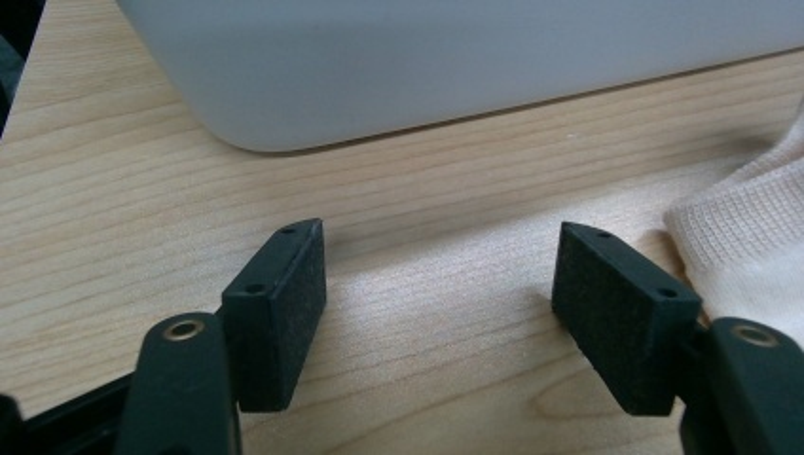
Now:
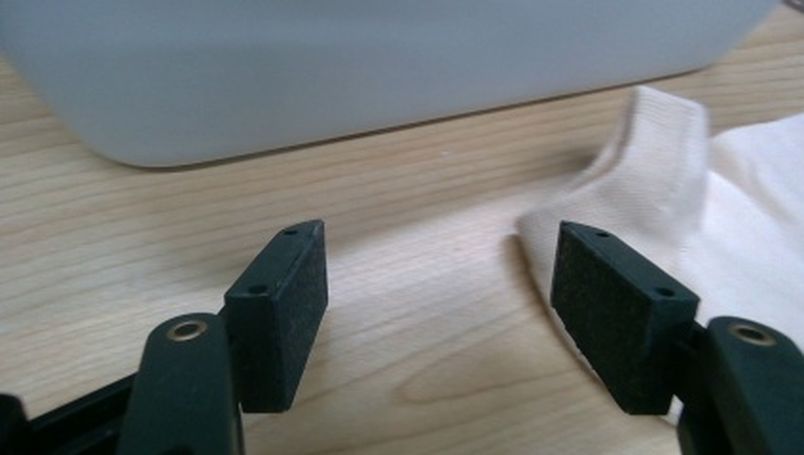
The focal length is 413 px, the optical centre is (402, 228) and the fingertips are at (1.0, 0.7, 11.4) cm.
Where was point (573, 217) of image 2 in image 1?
[750, 210]
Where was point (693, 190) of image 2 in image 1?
out of view
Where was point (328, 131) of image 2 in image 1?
[438, 115]
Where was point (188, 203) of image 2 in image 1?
[303, 189]
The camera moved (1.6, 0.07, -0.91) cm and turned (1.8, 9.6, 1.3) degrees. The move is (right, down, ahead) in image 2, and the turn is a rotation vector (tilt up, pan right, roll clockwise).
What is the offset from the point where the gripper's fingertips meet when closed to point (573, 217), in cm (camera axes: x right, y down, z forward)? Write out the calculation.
Same point in image 1: (750, 210)
Lens distortion: small
Without the rotation = (750, 210) rotated by (-1.8, -9.6, -1.3) degrees = (645, 218)
Disparity in x = 645 − 573 = 72 px
Pixels from centre = 645 − 402 = 243 px
Depth = (focal length × move right − pixels from centre × move ahead) ÷ disparity = (413 × 1.6 − 243 × (-0.91)) ÷ 72 = (660.8 − (-221.13)) ÷ 72 = 881.93 ÷ 72 = 12.2 cm
Right of the camera = (x − centre x) × depth ÷ focal length = (573 − 402) × 12.2 ÷ 413 = 5.1 cm
Down from the camera = (y − centre y) × depth ÷ focal length = (217 − 228) × 12.2 ÷ 413 = -0.3 cm
From the fingertips = (right, down, depth) − fingertips = (5.1, -0.3, 12.2) − (1.0, 0.7, 11.4) = (4.1, -1.0, 0.8) cm
Would the fingertips close on that exact spot? maybe
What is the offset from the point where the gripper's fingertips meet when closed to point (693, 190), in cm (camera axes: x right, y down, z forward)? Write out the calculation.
Same point in image 1: out of view, so can't triangulate
Estimated depth ≈ 12.6 cm
Right of the camera = (x − centre x) × depth ÷ focal length = (693 − 402) × 12.6 ÷ 413 = 8.9 cm
Down from the camera = (y − centre y) × depth ÷ focal length = (190 − 228) × 12.6 ÷ 413 = -1.2 cm
From the fingertips = (right, down, depth) − fingertips = (8.9, -1.2, 12.6) − (1.0, 0.7, 11.4) = (7.9, -1.9, 1.2) cm
Would the fingertips close on that exact spot? no
